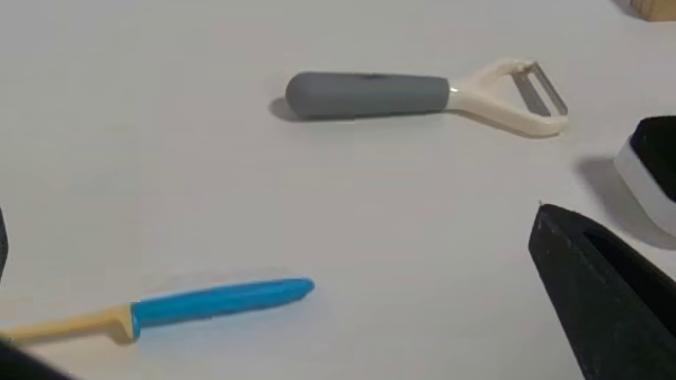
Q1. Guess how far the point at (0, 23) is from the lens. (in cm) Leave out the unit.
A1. 45.8

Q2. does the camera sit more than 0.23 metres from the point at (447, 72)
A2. yes

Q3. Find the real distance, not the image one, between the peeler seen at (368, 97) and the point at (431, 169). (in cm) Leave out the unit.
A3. 5.2

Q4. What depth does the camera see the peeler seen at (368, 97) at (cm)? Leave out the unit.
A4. 38.8

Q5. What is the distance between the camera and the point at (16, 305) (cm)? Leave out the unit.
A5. 28.9

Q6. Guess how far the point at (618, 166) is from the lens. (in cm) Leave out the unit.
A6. 36.0

